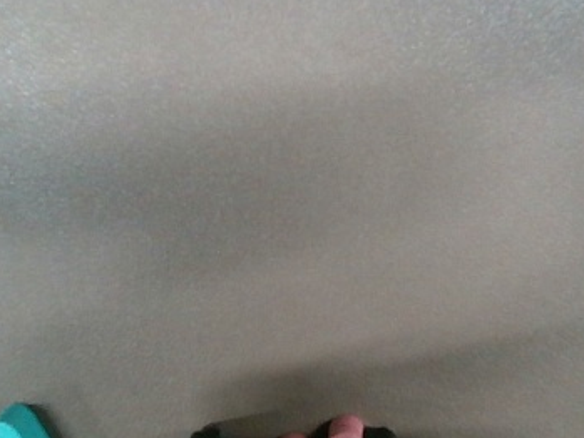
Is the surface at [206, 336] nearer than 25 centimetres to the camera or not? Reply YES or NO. YES
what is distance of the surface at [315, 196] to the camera 14.0 centimetres
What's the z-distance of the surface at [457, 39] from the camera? 12.9 centimetres
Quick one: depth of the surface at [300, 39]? 13.2 centimetres
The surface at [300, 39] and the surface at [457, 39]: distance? 3.2 centimetres
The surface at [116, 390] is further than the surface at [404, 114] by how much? 2.3 centimetres
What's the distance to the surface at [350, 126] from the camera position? 13.6 centimetres
